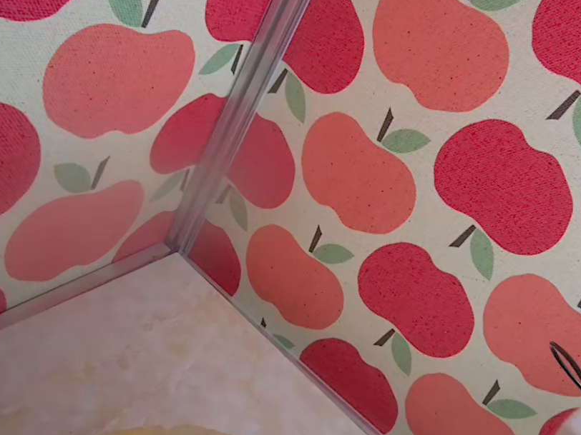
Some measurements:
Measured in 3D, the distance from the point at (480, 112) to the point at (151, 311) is 50.9 centimeters.
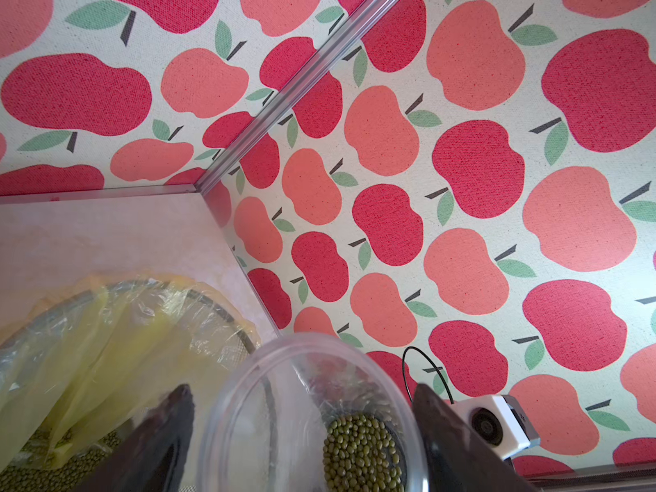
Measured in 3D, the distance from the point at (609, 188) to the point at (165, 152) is 85.4 centimeters.
